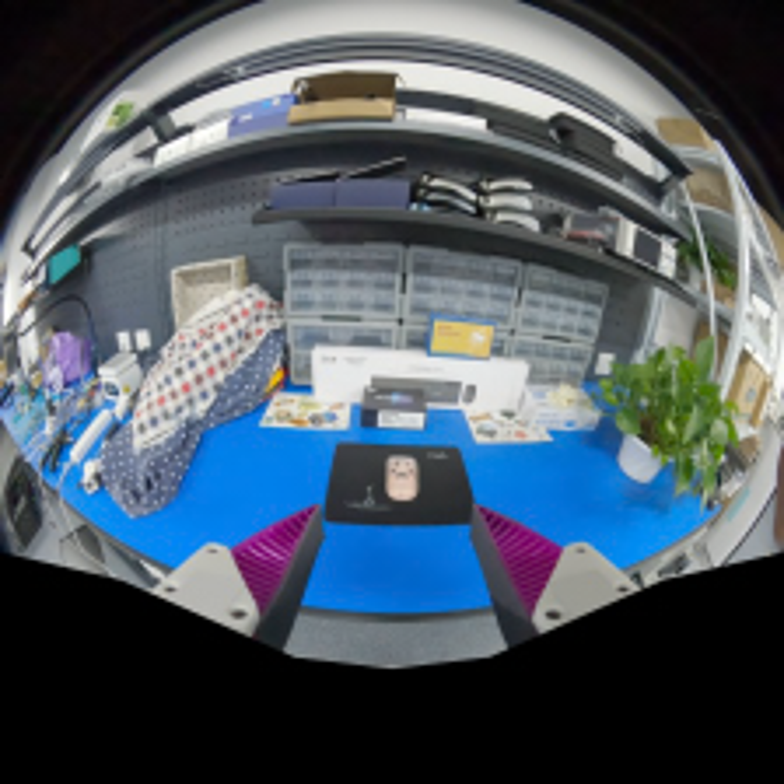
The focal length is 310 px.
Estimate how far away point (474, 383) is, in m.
0.75
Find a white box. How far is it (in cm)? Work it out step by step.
Position in the image: (341, 372)
Opposite edges: (311, 372), (521, 385)
Apparent span = √((521 − 311)² + (385 − 372)²) = 210 px
True span ≈ 53.6 cm
Distance = focal length × true span / apparent span = 310 × 53.6 / 210 = 79.1 cm
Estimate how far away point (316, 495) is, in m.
0.51
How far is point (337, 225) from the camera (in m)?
0.77
